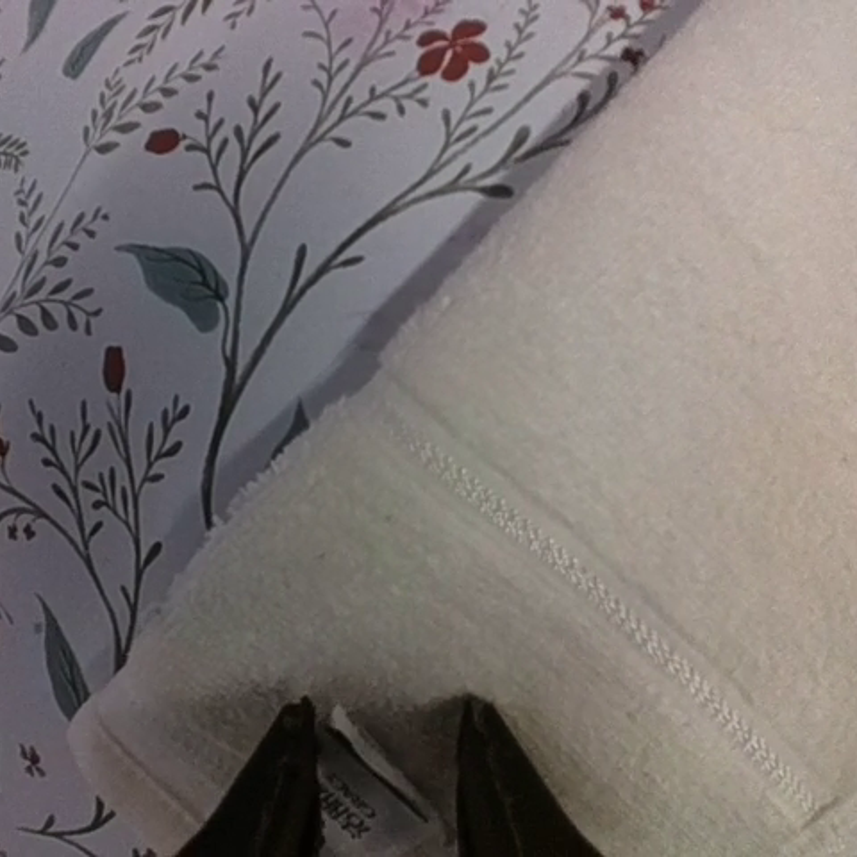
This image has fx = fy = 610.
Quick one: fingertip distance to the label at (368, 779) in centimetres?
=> 1.0 centimeters
